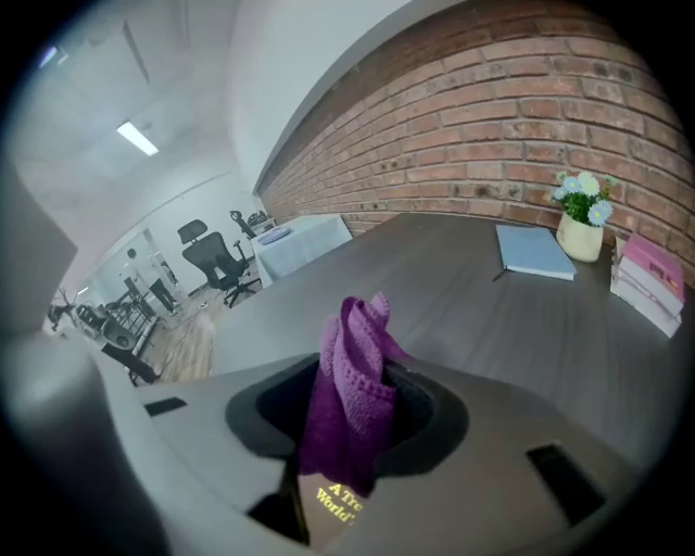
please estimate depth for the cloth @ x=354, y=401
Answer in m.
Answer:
around 0.07m
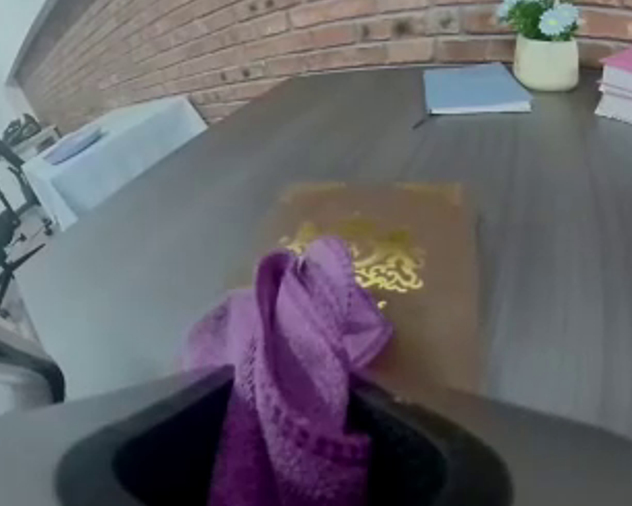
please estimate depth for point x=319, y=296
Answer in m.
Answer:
around 0.10m
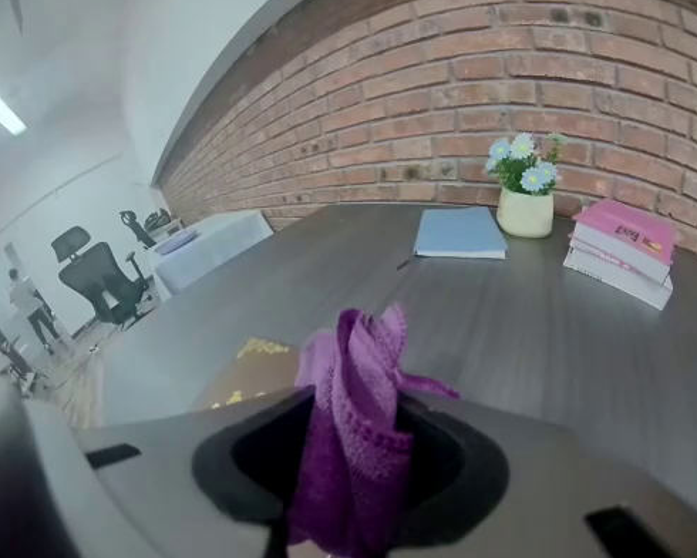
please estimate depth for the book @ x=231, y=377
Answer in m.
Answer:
around 0.16m
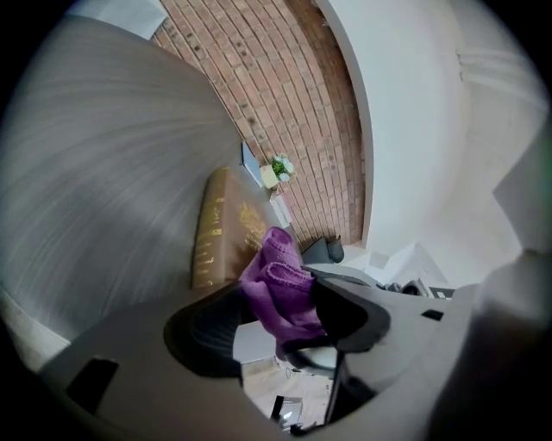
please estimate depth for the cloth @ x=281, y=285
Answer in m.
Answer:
around 0.09m
